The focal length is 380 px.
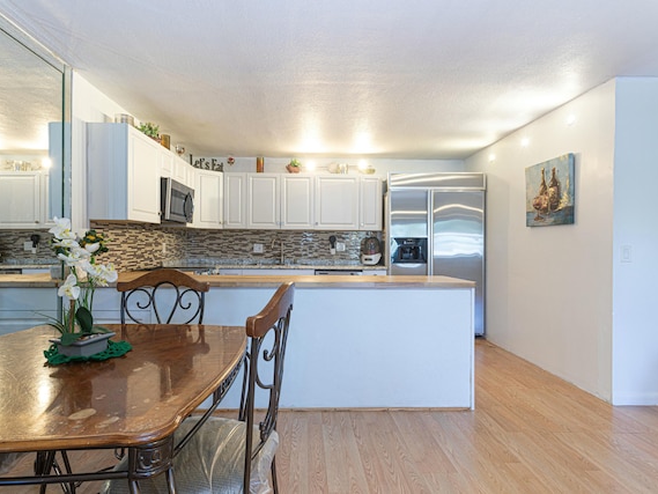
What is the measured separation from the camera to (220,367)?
1.15 metres

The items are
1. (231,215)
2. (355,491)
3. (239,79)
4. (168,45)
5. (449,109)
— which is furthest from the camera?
(231,215)

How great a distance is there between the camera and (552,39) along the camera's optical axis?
2.25 metres

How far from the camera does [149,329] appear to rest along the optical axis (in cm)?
168

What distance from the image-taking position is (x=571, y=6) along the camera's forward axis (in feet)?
6.37

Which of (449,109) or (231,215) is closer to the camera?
(449,109)

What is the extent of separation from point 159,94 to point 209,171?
1774 mm

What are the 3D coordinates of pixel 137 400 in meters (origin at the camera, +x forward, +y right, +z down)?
(0.88, -0.45, 0.36)

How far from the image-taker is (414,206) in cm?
467

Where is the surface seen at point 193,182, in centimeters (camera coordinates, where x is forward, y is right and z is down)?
(447, -161, -77)

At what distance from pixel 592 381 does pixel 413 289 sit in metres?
1.62

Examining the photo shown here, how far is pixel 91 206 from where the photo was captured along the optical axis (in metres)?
2.84

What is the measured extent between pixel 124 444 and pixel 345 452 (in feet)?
5.29

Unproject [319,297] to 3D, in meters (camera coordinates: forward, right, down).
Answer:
(2.62, -0.07, 0.35)

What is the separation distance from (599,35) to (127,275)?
10.9ft

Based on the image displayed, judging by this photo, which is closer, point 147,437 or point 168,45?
point 147,437

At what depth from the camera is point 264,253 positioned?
5.26 metres

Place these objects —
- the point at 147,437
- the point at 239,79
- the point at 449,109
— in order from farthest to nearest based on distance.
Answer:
the point at 449,109
the point at 239,79
the point at 147,437

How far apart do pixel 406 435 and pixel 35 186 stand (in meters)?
2.78

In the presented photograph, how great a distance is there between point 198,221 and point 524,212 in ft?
11.6

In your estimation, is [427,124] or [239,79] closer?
[239,79]

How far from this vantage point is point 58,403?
33.6 inches

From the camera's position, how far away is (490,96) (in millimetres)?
3114
